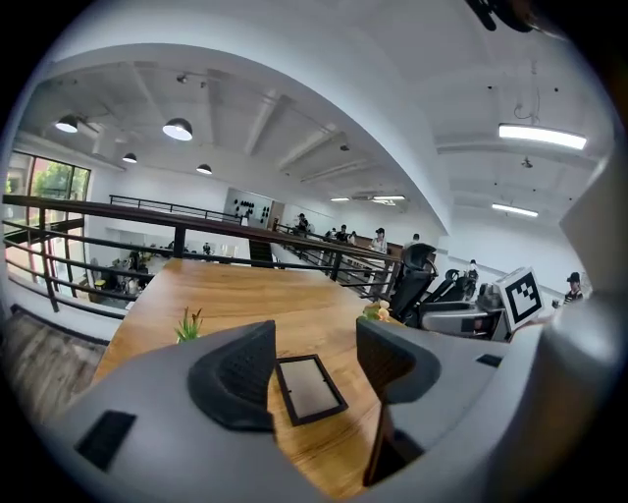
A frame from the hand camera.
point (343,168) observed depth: 417cm
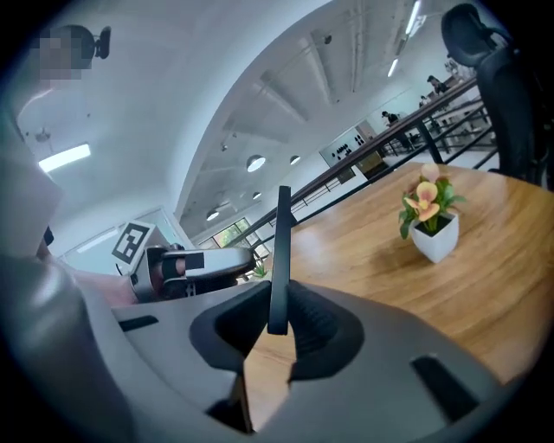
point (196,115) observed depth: 113cm
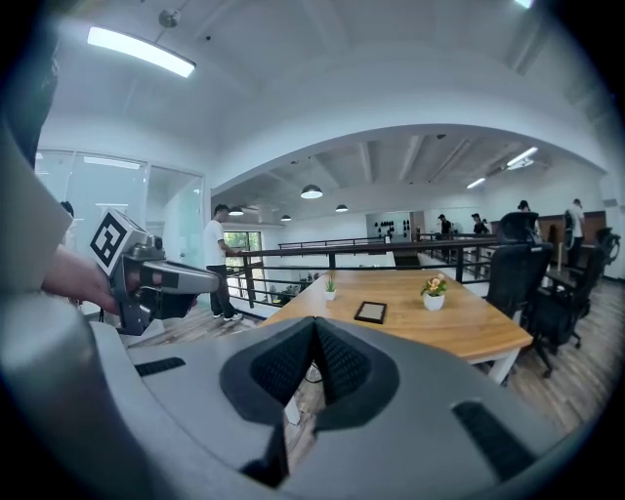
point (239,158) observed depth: 190cm
